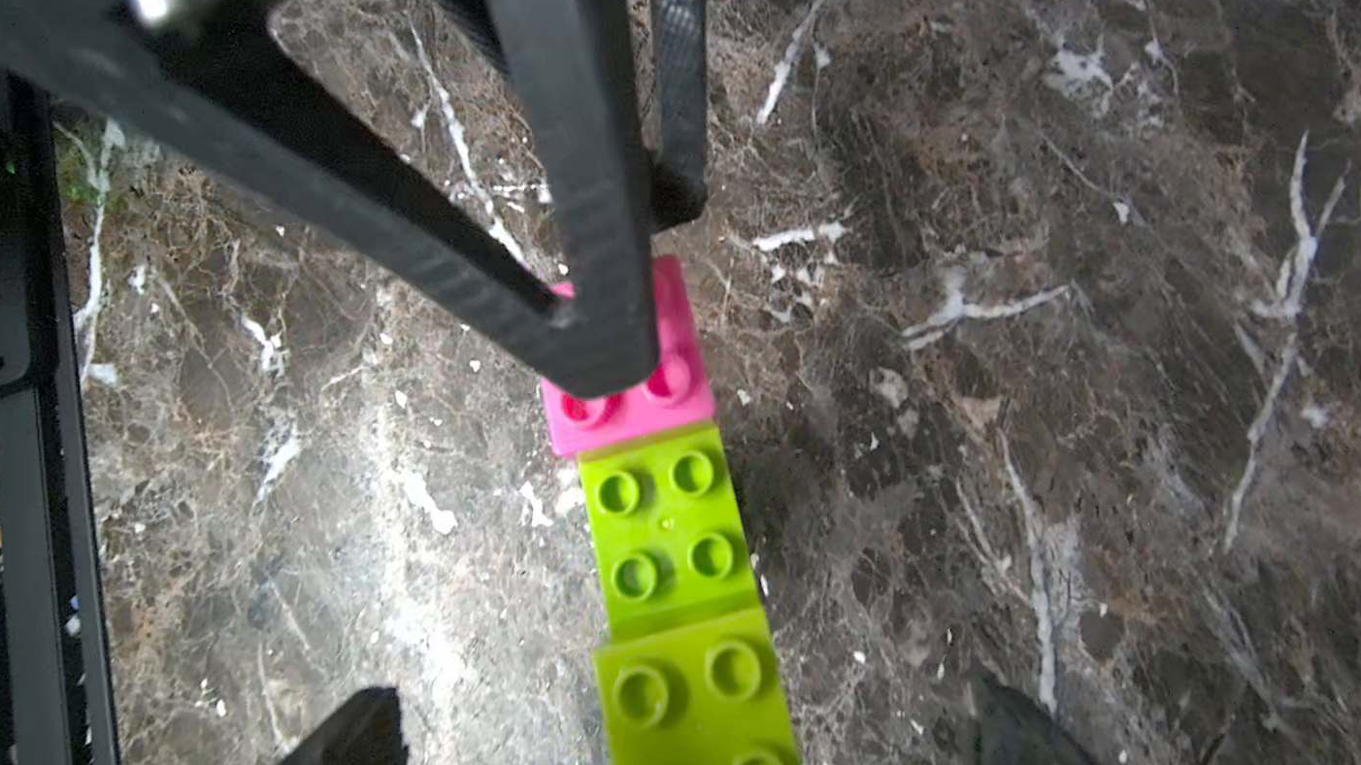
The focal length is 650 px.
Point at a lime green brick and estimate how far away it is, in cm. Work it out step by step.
Pixel: (697, 717)
Endpoints: (609, 753), (787, 709)
Size in pixels = sqrt((787 - 609)^2 + (753 - 709)^2) = 183 px
Actual size: about 3.1 cm
Depth = focal length * actual size / size in pixels = 650 * 3.1 / 183 = 11.0 cm
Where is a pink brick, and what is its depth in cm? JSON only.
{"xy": [671, 402], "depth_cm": 11.9}
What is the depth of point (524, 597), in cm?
25.7
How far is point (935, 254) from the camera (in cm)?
27.6
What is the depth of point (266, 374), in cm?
28.3
